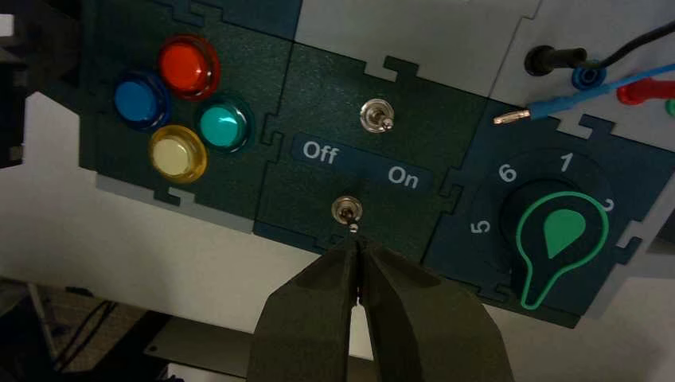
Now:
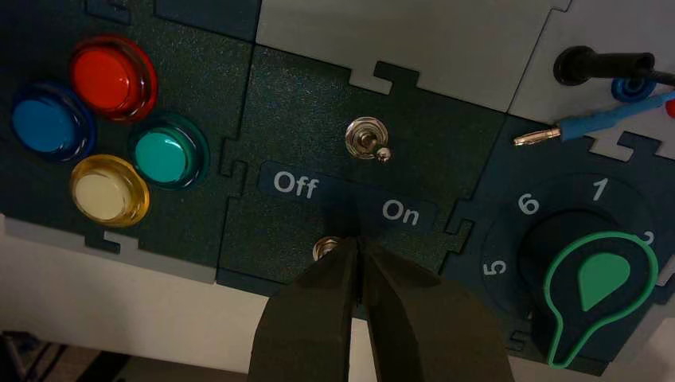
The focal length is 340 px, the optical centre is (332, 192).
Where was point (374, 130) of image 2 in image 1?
[383, 109]
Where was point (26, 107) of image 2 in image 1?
[125, 87]
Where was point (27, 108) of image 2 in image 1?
[125, 88]
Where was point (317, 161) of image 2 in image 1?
[337, 133]
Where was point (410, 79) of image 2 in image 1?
[411, 70]
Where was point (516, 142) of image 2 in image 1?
[495, 121]
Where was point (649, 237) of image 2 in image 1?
[609, 204]
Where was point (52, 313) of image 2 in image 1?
[107, 272]
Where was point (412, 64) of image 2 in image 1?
[413, 58]
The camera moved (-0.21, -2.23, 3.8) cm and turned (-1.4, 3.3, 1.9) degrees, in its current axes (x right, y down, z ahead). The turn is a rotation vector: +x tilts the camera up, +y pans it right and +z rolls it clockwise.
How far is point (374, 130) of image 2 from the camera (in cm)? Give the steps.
Match in image 1: (383, 109)
Lens distortion: small
With the camera's turn undone = (383, 109) rotated by (1.4, -3.3, -1.9) degrees = (360, 99)
Parallax in y = 99 − 130 = -31 px
Pixels from centre = 99 − 192 = -93 px
Depth = (focal length × move down − pixels from centre × move ahead) / parallax = (340 × (-2.23) − (-93) × 3.8) / (-31) = (-758.2 − (-353.4)) / (-31) = -404.8 / (-31) = 13.1 cm
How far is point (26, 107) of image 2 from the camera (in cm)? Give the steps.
Match in image 1: (125, 87)
Lens distortion: small
With the camera's turn undone = (125, 87) rotated by (1.4, -3.3, -1.9) degrees = (92, 81)
Parallax in x = 92 − 26 = 66 px
Pixels from centre = 92 − 332 = -240 px
Depth = (focal length × move right − pixels from centre × move ahead) / parallax = (340 × (-0.21) − (-240) × 3.8) / 66 = (-71.4 − (-912)) / 66 = 840.6 / 66 = 12.7 cm
